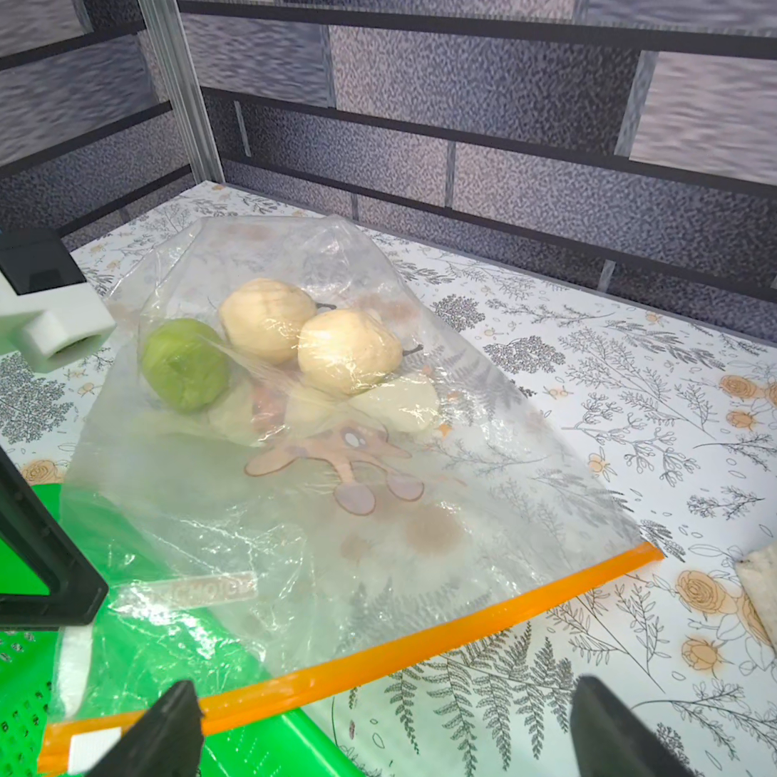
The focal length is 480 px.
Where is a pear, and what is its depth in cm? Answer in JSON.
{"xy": [184, 362], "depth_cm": 38.3}
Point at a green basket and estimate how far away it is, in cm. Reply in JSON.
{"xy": [303, 770], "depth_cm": 18.0}
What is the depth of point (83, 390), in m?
0.461
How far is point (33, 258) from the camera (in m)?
0.187
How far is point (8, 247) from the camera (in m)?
0.182
